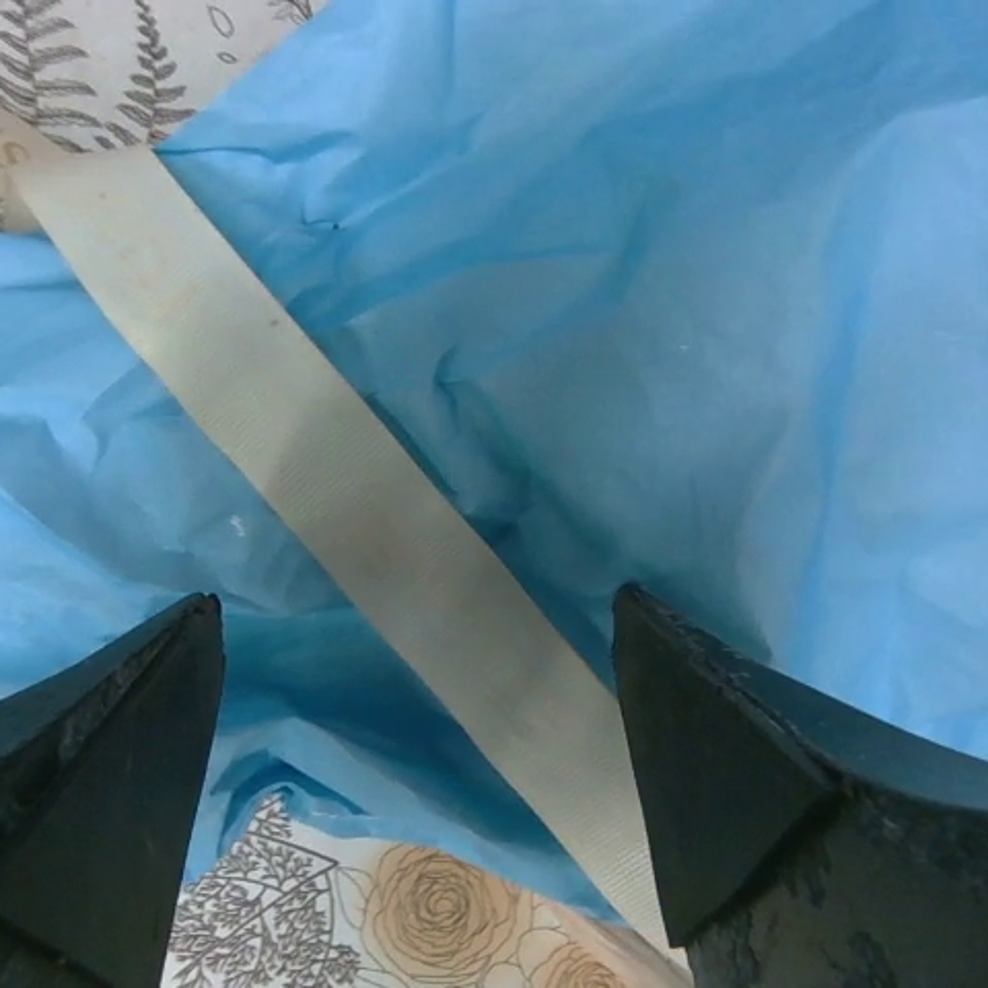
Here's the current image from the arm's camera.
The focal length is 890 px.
**Question:** 4 cm forward along the gripper axis — would that still leave it short of the crinkled blue paper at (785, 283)? True or false?
**Answer:** False

**Question:** If I wanted my jaws lined up with the crinkled blue paper, how far would I slide sideways? Give it in centimetres.
**Answer:** Right by 5.4 cm

